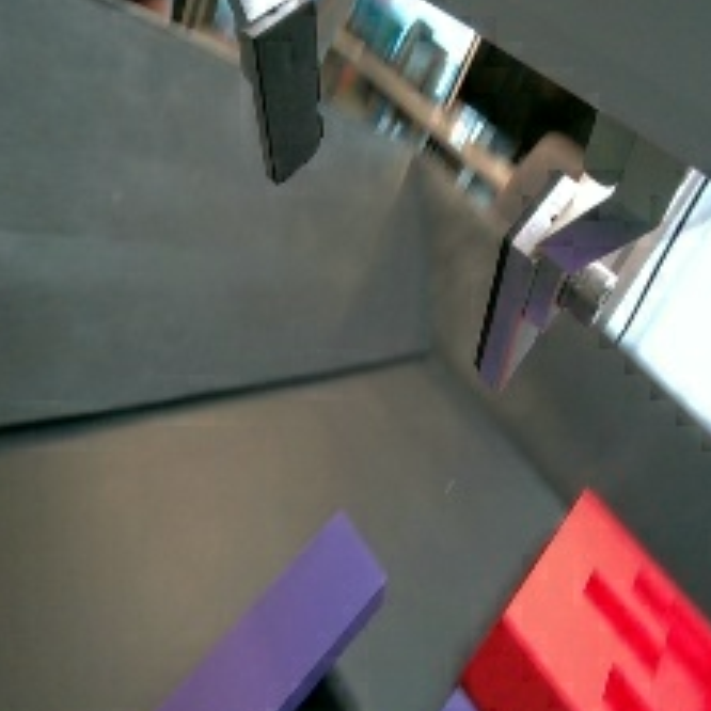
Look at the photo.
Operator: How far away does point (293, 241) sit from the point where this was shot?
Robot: 17.9 in
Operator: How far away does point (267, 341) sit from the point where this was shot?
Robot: 16.4 in
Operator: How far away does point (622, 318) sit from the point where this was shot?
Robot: 24.3 in
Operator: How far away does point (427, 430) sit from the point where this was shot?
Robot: 20.3 in
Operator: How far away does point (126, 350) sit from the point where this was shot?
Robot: 12.5 in
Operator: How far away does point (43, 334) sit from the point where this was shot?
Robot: 11.0 in
